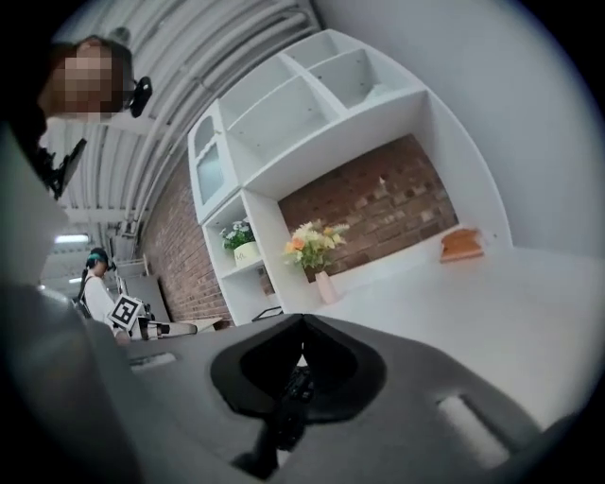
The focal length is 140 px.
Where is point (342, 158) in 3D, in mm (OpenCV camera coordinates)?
(158, -345, 524)

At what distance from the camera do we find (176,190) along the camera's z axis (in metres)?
1.270

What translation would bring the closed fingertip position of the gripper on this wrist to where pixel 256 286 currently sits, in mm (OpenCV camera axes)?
(-238, 176, 597)

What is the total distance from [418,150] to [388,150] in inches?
6.14

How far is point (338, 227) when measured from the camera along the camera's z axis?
0.498 metres

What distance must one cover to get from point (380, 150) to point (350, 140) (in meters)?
0.275

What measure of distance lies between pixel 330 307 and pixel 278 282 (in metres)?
0.214

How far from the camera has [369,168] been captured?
0.603 m

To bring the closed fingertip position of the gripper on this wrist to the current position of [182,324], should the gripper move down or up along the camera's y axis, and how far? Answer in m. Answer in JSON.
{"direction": "down", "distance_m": 0.128}

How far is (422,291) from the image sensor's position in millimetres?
321

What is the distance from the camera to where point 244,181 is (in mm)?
480

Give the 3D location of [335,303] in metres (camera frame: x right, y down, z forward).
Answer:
(0.116, 0.228, 0.503)

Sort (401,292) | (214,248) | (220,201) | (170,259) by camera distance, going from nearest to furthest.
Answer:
1. (401,292)
2. (220,201)
3. (214,248)
4. (170,259)

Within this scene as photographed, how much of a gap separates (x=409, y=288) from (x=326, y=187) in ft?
1.839

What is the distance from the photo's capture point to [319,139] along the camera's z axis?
38.1 cm

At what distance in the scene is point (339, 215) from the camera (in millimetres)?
667

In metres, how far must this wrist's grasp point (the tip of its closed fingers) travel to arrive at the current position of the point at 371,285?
0.506

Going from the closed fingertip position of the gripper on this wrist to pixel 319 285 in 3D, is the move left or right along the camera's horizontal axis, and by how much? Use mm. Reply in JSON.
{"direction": "right", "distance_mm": 67}

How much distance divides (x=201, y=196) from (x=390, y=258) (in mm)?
850

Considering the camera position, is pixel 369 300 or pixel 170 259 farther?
pixel 170 259

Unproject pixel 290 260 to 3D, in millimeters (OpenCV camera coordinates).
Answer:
(-43, 57, 457)

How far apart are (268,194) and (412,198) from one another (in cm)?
64.9

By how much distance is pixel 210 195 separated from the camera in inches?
20.66

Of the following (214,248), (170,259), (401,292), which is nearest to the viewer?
(401,292)

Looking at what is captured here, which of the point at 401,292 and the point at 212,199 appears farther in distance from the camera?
the point at 212,199

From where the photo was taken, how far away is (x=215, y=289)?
3.406 feet

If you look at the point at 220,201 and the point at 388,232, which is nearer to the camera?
the point at 220,201
